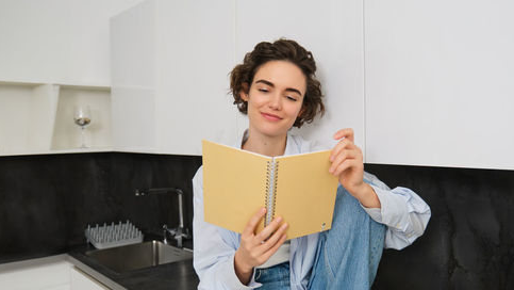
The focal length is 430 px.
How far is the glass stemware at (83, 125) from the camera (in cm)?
228.1
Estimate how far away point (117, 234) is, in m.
2.42
